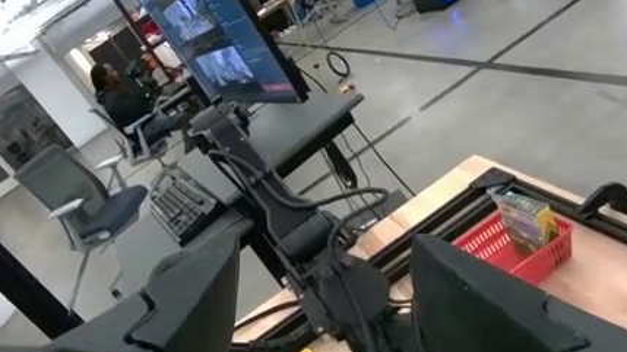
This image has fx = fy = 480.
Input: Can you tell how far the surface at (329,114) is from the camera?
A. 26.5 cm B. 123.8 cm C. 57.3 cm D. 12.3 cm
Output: B.
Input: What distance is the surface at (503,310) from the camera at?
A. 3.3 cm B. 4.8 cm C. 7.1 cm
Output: C.
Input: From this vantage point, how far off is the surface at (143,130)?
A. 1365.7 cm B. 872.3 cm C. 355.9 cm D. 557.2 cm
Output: C.
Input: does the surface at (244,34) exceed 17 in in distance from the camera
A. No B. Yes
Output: B.
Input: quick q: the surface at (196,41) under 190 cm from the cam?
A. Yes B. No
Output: A.
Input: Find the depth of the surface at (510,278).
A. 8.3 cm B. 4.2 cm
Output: A.
